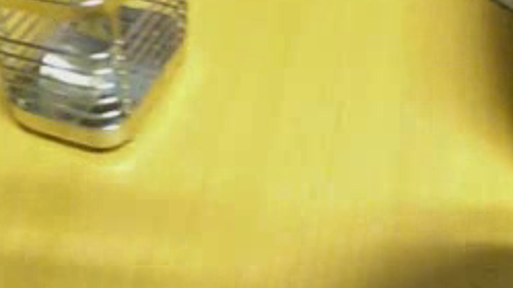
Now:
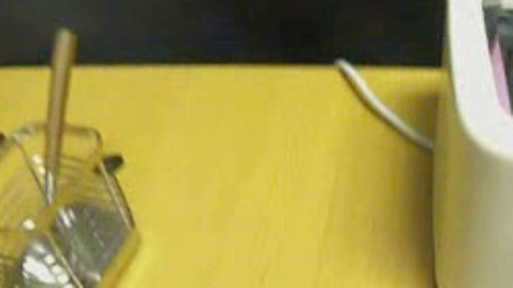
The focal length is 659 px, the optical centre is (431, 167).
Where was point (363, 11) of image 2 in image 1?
out of view
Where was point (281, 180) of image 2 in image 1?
[349, 15]
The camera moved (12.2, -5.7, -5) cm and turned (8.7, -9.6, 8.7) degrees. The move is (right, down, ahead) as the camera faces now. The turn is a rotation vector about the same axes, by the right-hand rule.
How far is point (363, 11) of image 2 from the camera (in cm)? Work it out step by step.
In image 1: out of view, so can't triangulate
Depth by eye ≈ 69.9 cm
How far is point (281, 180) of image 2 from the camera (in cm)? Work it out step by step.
In image 1: (349, 15)
Lens distortion: too large to triangulate
Depth by eye ≈ 49.9 cm
